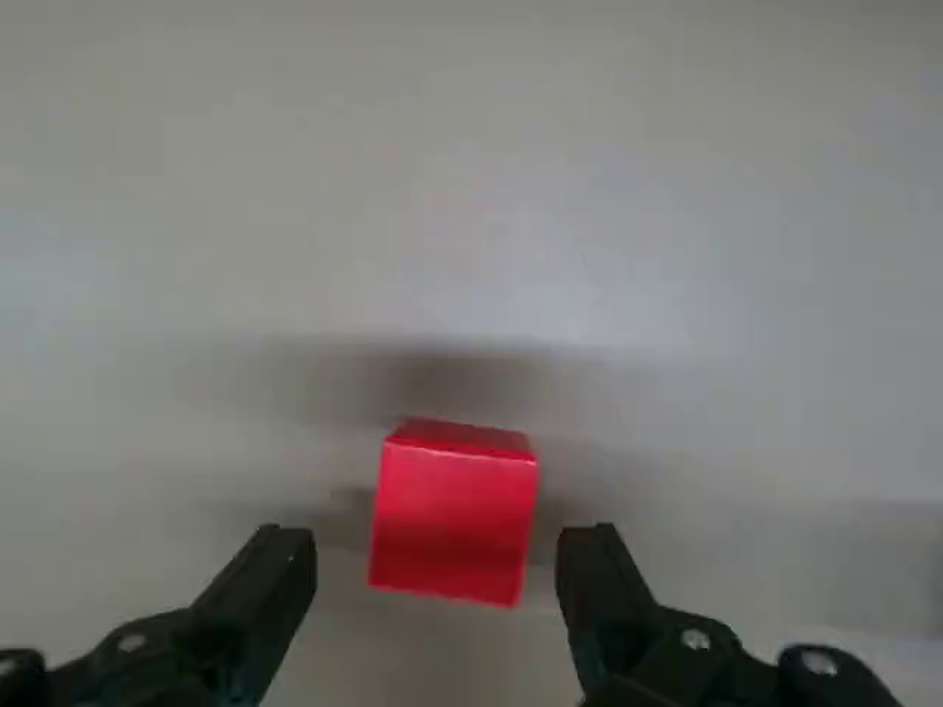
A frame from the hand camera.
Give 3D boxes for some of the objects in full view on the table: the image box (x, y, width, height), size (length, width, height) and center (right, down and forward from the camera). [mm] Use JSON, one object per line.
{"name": "red cube", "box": [370, 420, 168, 185], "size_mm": [49, 48, 47], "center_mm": [-5, 50, 198]}

